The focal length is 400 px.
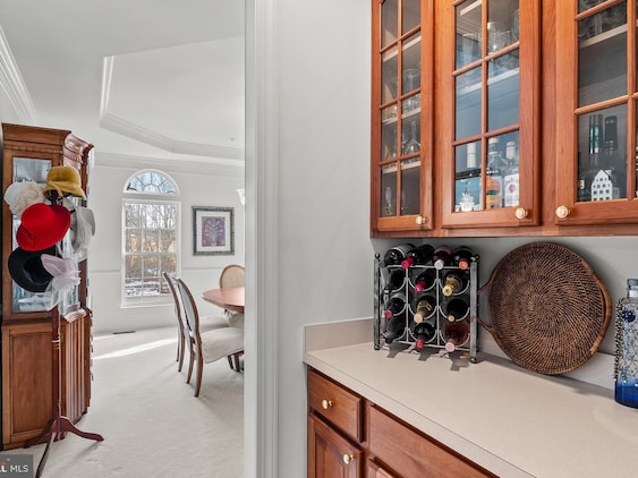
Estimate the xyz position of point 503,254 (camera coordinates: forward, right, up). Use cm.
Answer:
(153, 71, -6)

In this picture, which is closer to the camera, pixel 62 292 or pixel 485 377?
pixel 485 377

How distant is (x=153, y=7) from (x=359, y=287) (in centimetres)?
181

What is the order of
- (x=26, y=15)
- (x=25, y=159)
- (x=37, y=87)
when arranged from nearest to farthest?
(x=26, y=15), (x=25, y=159), (x=37, y=87)

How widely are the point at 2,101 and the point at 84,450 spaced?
97.0 inches

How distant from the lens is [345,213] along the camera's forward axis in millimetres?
1657

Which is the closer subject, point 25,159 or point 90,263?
point 25,159

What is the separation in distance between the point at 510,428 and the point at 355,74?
1390 mm

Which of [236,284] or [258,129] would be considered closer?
[258,129]

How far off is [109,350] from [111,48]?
3587 millimetres

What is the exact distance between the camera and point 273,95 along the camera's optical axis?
1486 millimetres

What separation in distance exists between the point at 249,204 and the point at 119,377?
320cm

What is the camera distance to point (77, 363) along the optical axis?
9.58ft

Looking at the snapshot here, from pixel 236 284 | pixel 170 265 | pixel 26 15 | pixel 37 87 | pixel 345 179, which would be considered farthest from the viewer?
pixel 170 265

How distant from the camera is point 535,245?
1.39m

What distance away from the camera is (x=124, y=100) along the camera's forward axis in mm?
3951

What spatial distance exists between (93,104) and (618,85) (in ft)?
12.9

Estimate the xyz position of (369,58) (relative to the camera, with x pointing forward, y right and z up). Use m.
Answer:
(1.71, 0.22, 0.77)

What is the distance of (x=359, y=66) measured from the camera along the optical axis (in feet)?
5.54

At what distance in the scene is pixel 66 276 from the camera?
94.2 inches

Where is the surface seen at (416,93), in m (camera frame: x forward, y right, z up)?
(1.48, 0.36, 0.54)

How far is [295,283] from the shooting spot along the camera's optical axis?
5.09 feet

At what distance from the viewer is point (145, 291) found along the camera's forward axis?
20.0ft
